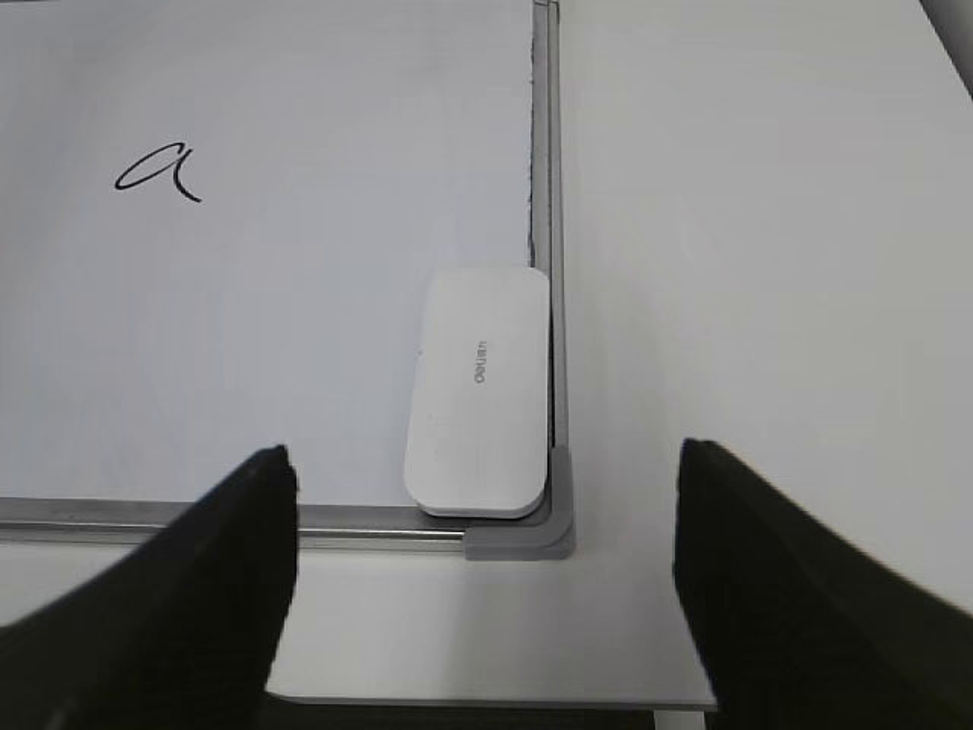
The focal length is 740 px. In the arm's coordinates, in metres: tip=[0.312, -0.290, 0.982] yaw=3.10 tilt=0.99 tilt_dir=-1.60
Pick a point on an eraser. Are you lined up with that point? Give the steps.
Eraser: at (479, 388)
Spot straight below the gripper: (489, 682)
Gap right in the picture: about -0.002 m
Gap up in the picture: about 0.114 m
Picture right, in the arm's axes = (cos(yaw), sin(yaw)) = (cos(3.10), sin(3.10)) = (-0.999, 0.042)
Picture up, in the arm's axes = (-sin(yaw), cos(yaw)) = (-0.042, -0.999)
Move = gap right * picture right + gap up * picture up = -0.002 * (-0.999, 0.042) + 0.114 * (-0.042, -0.999) = (-0.003, -0.114) m
New position = tip + move = (0.312, -0.290) + (-0.003, -0.114) = (0.309, -0.404) m
Length of the move = sqrt((-0.003)^2 + (-0.114)^2) = 0.114 m
Lined up (within 0.02 m)? 0.114 >= 0.02, so no
